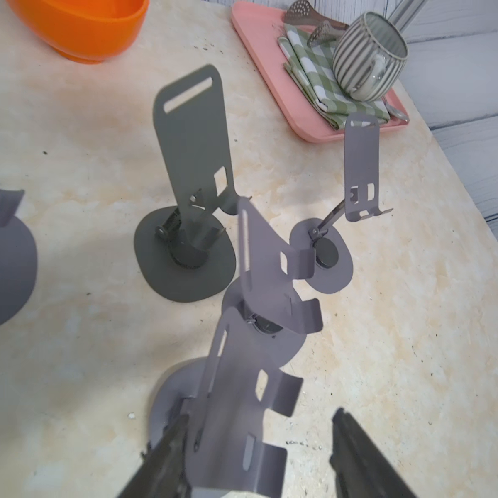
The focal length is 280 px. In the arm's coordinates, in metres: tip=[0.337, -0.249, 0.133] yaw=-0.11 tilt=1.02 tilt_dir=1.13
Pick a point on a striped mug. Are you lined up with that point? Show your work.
Striped mug: at (369, 57)
Spot straight below the gripper: (175, 418)
Offset right in the picture ≈ 0.185 m
Offset up in the picture ≈ 0.402 m
Picture right, in the arm's axes = (cos(yaw), sin(yaw)) = (cos(-0.11), sin(-0.11)) = (0.994, -0.110)
Picture up, in the arm's axes = (-sin(yaw), cos(yaw)) = (0.110, 0.994)
Move = offset right · picture right + offset up · picture up = 0.185 · (0.994, -0.110) + 0.402 · (0.110, 0.994) = (0.228, 0.379) m
Goal = tip + move = (0.337, -0.249) + (0.228, 0.379) = (0.565, 0.130) m
Length of the move = √(0.228² + 0.379²) = 0.442 m
Lined up (within 0.02 m)? 0.442 ≥ 0.02, so no
